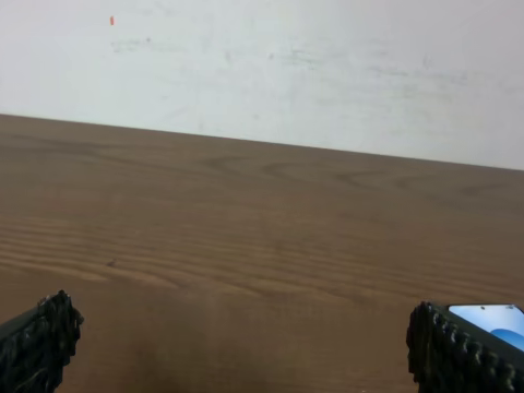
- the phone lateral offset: 0.232 m right
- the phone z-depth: 0.317 m
